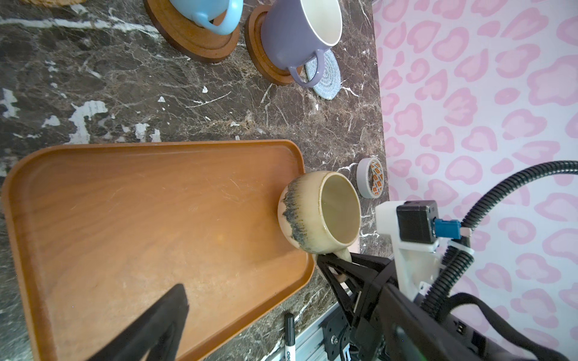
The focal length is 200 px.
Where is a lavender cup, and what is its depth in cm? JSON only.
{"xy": [302, 24], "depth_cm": 24.4}
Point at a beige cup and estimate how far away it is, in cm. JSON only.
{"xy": [318, 208], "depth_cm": 22.8}
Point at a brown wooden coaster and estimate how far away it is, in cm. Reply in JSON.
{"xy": [207, 47], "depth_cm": 24.7}
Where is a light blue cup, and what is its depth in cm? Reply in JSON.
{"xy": [205, 11], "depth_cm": 21.6}
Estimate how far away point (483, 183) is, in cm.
49.9
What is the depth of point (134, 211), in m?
0.20
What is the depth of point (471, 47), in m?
0.49
